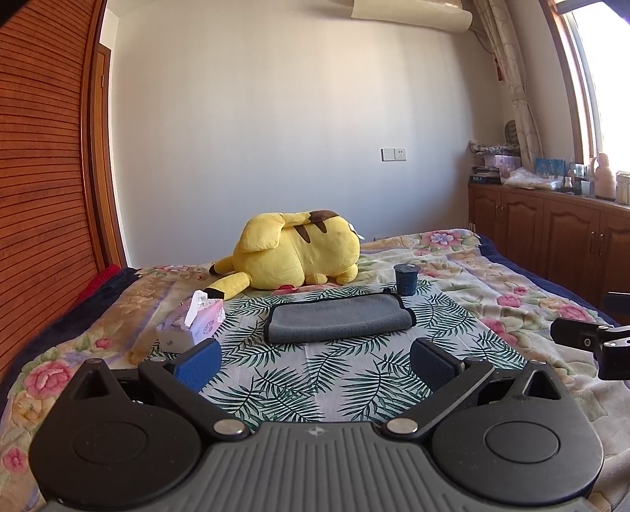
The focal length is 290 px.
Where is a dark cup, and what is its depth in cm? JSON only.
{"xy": [405, 271], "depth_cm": 68.2}
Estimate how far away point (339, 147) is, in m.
1.732
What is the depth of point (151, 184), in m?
1.666
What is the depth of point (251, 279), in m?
0.818
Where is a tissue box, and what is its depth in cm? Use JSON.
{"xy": [176, 338], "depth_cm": 49.7}
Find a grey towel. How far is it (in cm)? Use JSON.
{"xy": [362, 315], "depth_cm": 59.4}
